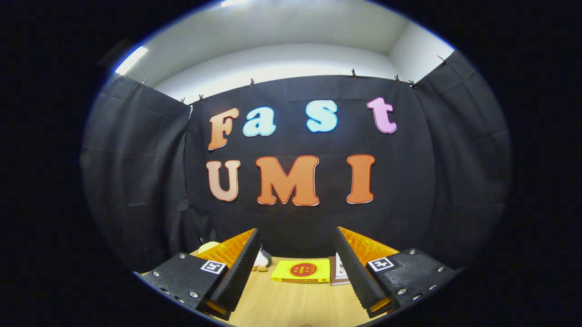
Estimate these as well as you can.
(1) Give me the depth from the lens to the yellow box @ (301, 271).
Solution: Around 537 millimetres.
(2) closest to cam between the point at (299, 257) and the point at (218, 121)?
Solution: The point at (299, 257).
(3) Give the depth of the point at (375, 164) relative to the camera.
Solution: Around 761 millimetres.
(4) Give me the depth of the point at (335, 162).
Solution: Around 805 millimetres.
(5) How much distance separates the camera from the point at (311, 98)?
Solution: Around 866 millimetres.
